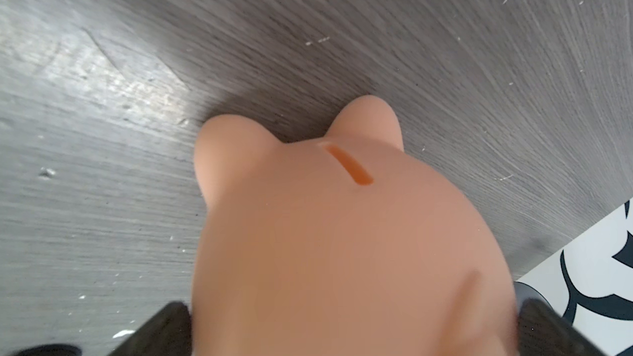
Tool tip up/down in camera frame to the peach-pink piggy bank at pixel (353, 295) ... Up.
